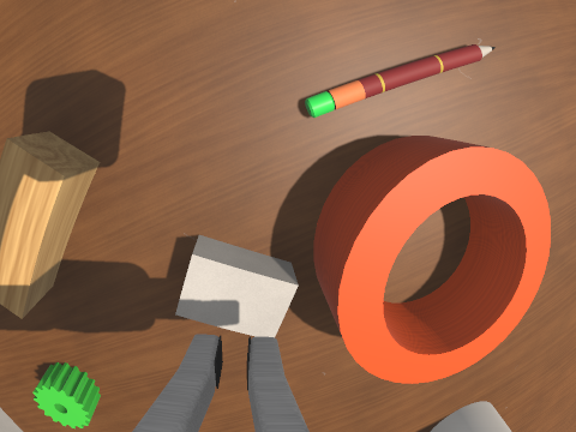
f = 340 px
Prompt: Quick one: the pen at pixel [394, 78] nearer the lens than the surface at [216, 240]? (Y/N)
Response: Y

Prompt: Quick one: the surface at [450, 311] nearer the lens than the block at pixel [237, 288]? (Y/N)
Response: N

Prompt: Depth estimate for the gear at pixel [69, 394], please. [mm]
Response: About 154 mm

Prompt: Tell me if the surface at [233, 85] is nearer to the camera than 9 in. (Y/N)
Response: Y

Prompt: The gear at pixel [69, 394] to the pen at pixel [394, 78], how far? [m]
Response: About 0.247 m

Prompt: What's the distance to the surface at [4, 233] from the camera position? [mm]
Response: About 109 mm

